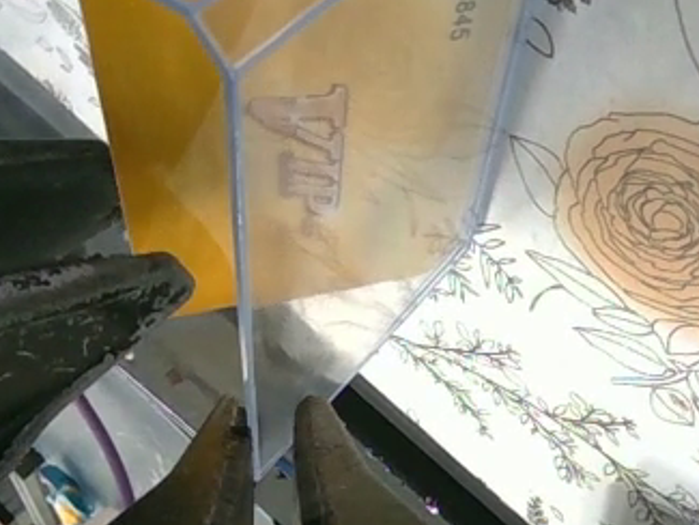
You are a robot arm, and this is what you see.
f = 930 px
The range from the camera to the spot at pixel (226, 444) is 4 in.
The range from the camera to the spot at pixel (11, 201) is 5 in.
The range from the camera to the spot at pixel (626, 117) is 5 in.
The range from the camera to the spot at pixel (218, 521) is 4 in.
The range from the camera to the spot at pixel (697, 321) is 6 in.
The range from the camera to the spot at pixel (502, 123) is 6 in.
